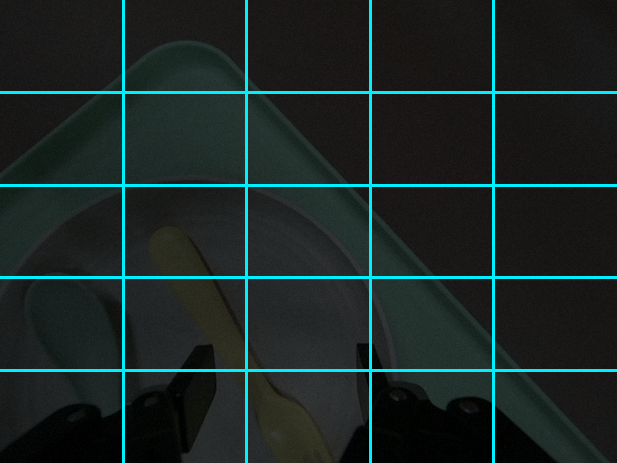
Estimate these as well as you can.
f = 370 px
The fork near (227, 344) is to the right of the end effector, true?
No.
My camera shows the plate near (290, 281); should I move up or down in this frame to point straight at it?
up
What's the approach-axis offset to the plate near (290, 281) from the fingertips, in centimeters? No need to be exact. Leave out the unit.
4
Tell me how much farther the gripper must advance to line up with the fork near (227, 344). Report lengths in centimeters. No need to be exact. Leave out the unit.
3
